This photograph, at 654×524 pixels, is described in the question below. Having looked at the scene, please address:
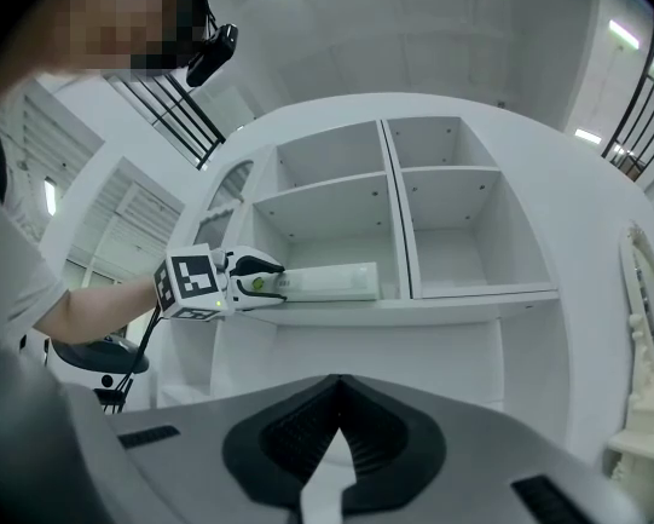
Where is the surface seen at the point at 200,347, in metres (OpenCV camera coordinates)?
(-0.455, 0.292, 0.535)

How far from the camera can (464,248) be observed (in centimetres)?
50.3

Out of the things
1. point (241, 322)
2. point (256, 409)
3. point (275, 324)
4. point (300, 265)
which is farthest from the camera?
point (300, 265)

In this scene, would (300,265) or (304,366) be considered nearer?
(304,366)

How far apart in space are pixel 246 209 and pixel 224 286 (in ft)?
1.104

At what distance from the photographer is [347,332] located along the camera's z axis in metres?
0.507

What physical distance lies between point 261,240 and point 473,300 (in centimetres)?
55.7

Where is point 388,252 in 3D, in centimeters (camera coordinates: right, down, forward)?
(19.8, -3.3, 56.9)

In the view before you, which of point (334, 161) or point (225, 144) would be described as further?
point (225, 144)

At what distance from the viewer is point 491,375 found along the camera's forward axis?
324mm

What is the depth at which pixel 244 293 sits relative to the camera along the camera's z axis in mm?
272

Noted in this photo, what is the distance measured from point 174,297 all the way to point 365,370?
0.470m

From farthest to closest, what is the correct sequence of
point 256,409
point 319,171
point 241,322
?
point 319,171, point 241,322, point 256,409

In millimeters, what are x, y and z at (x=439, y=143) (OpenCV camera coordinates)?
(411, -455, 560)

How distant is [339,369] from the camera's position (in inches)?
18.37

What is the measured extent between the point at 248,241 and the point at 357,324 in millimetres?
385

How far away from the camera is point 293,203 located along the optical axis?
1.733 feet

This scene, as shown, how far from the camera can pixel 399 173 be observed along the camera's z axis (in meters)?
0.397

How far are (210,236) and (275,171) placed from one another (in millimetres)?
334

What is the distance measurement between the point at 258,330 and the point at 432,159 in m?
0.882

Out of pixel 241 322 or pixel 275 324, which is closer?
pixel 241 322

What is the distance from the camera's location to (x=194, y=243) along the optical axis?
22.12 inches

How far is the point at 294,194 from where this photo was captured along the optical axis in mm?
497
